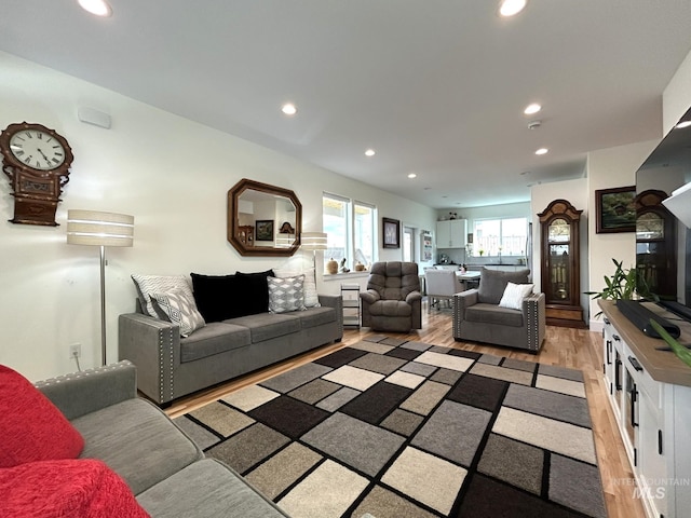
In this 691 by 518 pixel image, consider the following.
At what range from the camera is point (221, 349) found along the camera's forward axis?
2.59 meters

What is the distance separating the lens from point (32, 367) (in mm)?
2291

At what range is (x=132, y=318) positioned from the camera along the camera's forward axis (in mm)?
2547

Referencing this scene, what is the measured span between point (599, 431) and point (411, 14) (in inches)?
111

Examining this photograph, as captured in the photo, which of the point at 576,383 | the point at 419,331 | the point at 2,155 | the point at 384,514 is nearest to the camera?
the point at 384,514

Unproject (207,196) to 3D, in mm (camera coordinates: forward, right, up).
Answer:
(3430, -1554, 701)

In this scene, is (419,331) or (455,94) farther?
(419,331)

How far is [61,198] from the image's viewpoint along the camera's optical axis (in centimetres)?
241

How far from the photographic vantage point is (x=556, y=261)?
4957mm

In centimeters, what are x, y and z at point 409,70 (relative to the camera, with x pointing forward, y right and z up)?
(236, 50, 147)

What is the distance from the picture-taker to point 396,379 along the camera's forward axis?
2.73 m

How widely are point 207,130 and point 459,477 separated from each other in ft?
12.5

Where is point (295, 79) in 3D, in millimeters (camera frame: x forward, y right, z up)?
(2475, -409, 1464)

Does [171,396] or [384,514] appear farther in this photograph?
[171,396]

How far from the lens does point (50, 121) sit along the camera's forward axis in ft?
7.80

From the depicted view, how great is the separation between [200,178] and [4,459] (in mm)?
3050

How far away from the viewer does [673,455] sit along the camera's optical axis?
106 cm

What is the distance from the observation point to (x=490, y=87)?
2.60m

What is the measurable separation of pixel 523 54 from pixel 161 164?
10.7 ft

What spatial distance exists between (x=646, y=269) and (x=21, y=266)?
439cm

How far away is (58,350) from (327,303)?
256 centimetres

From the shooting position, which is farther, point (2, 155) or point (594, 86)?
point (594, 86)

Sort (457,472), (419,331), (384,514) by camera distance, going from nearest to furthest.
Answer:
(384,514) → (457,472) → (419,331)
